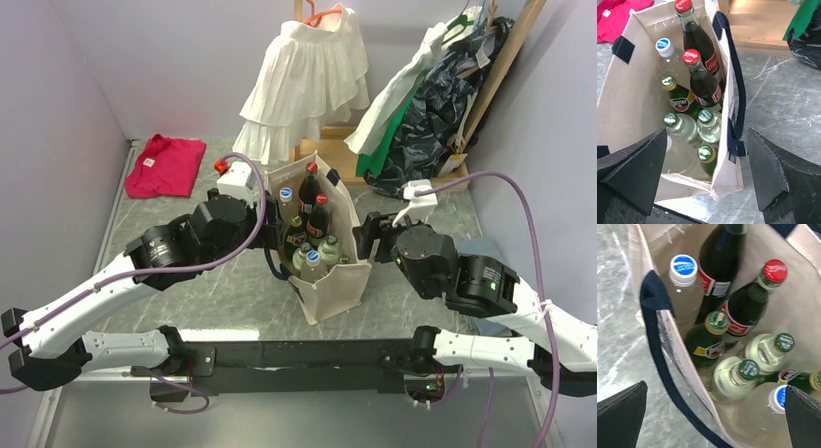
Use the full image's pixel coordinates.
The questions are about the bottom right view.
How far ahead of the fingertips is the bottle caps @ (775, 270), measured along the gripper's pointing direction?
a) 11.1 inches
b) 3.4 inches
c) 20.0 inches
d) 6.2 inches
Answer:
d
To get my fingers lined up with the bottle caps @ (775, 270), which way and how far do I move sideways?
a) left by 2.3 inches
b) right by 2.3 inches
Answer:
b
